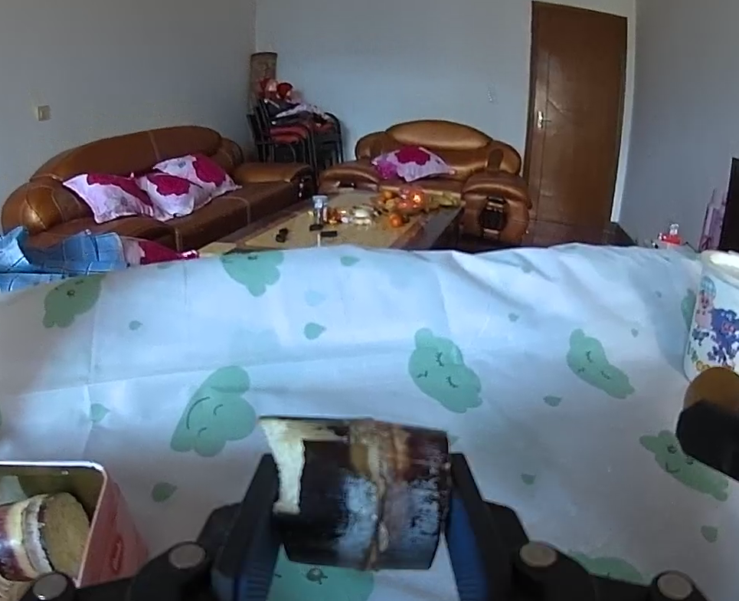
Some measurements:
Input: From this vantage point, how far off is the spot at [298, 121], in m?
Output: 3.77m
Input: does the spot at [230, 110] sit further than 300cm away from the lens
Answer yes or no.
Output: yes
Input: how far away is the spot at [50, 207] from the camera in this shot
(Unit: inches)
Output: 75in
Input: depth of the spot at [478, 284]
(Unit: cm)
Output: 34cm
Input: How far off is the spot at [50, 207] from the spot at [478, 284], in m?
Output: 2.33m
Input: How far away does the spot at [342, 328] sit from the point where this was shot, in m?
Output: 0.31m
